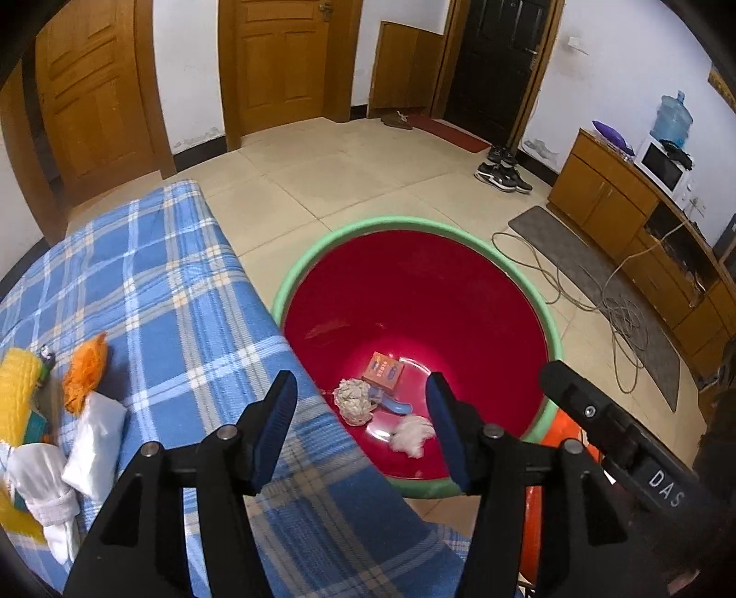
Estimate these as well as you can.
Operator: What's the distance between the orange box at (384,370) and the blue plaid cloth at (161,275), in inches? Round it. Format: JSON
Robot: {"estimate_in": 12}
Operator: Please report how much more distance separates the camera from the orange box at (384,370) than from the blue plaid cloth at (161,275). In inches, please. Round it. Format: JSON
Robot: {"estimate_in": 8}
Operator: Now find how far the crumpled paper ball at (353,399) is from the grey mat at (593,294). In inches, please. Round it. Format: JSON
Robot: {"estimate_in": 51}
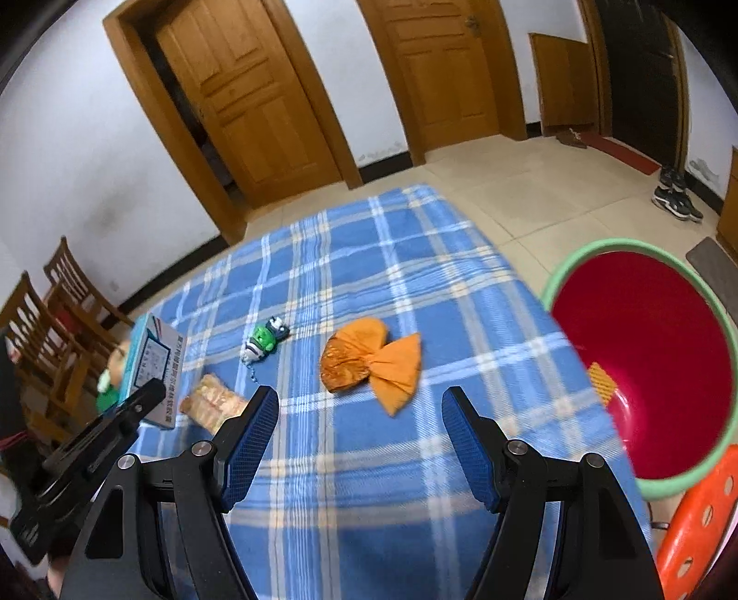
Operator: What's the distance between the spot at (229,367) and the teal box at (155,369), in inches? Round it. Format: JSON
Robot: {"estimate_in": 3}
Operator: Now find how far the spot at (410,543) is from the orange wrapper at (374,362). In inches, please. Round it. Format: JSON
Robot: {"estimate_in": 5}
